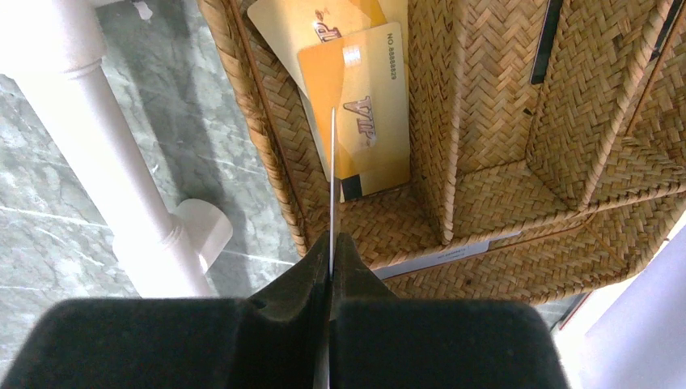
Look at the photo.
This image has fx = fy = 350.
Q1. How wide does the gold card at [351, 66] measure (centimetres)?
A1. 5.3 centimetres

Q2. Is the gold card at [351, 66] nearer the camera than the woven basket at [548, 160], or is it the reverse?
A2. the gold card

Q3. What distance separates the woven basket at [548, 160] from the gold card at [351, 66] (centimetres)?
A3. 14.2 centimetres

